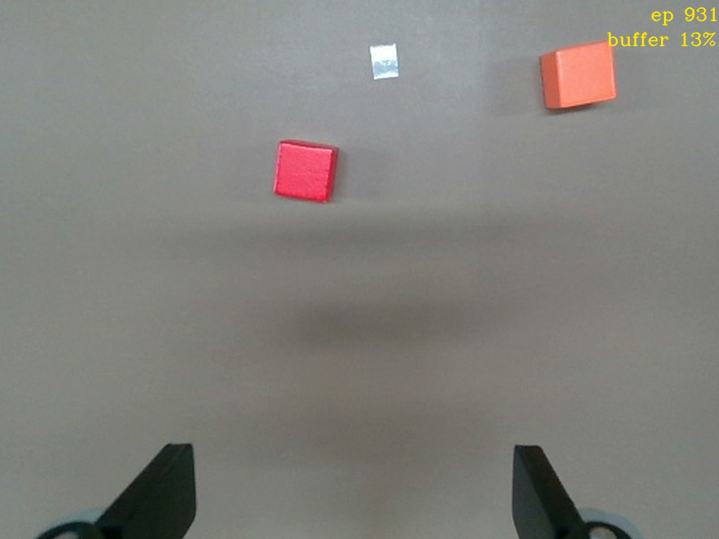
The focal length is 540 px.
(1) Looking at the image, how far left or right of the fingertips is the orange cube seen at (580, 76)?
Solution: 0.174 m to the right.
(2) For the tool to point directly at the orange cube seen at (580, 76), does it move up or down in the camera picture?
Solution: Up.
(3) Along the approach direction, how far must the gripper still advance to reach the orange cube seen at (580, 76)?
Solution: 0.318 m.
